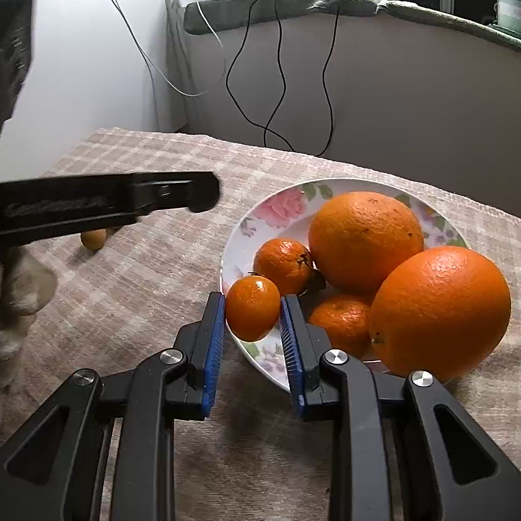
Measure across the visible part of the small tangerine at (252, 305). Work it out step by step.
Physical size ≈ 2.9 cm
Edges: (250, 342), (254, 274)
Size in pixels = sqrt((254 - 250)^2 + (342 - 274)^2) = 68 px
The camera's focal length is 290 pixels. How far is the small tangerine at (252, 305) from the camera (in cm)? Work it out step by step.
Distance = focal length * physical size / size in pixels = 290 * 2.9 / 68 = 12.4 cm
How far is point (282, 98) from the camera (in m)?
0.55
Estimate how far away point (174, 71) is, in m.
0.63
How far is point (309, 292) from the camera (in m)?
0.16
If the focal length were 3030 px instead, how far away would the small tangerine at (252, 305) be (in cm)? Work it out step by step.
Distance = focal length * physical size / size in pixels = 3030 * 2.9 / 68 = 129.2 cm
